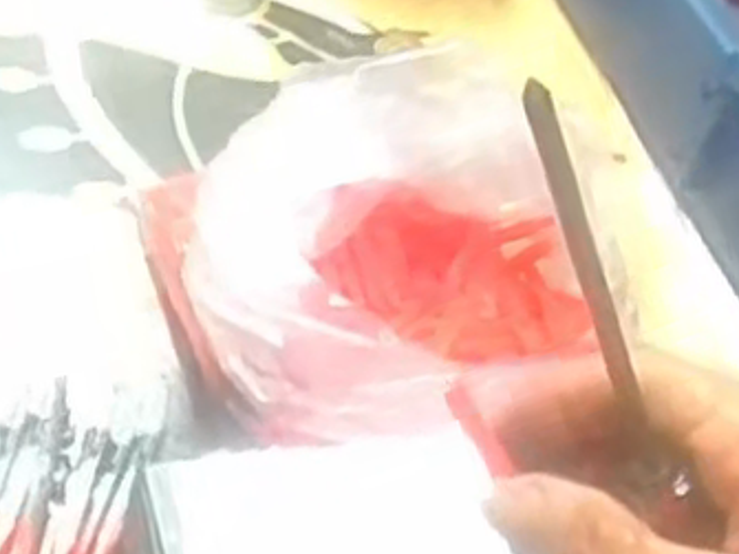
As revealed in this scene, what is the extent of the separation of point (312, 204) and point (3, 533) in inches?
4.82

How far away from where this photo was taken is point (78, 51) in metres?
0.529

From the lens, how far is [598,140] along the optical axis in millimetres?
575

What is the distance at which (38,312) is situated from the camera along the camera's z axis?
17.07 inches

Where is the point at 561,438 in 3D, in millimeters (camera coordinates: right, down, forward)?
(41, 35, 314)

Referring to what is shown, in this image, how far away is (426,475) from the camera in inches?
14.58

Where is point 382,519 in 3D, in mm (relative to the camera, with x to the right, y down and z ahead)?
(3, 61, 362)

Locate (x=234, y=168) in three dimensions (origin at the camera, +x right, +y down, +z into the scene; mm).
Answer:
(-38, -30, 397)

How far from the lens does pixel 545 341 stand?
437 millimetres

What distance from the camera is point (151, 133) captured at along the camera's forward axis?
1.667ft

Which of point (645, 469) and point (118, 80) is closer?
point (645, 469)

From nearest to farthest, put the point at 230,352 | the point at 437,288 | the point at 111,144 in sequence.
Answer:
1. the point at 230,352
2. the point at 437,288
3. the point at 111,144

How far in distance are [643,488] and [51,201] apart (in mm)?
243

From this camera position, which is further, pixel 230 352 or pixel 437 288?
pixel 437 288

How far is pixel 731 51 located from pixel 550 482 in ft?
0.796

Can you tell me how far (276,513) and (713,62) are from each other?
0.253 m

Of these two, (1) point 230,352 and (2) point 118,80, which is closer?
(1) point 230,352

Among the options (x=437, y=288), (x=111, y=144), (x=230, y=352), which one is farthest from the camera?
(x=111, y=144)

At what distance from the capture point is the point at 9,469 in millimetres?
385

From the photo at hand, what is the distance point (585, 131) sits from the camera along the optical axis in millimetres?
580

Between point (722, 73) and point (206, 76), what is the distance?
7.46 inches

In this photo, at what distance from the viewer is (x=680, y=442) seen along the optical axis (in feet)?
0.977

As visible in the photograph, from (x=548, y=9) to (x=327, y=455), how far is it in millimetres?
312
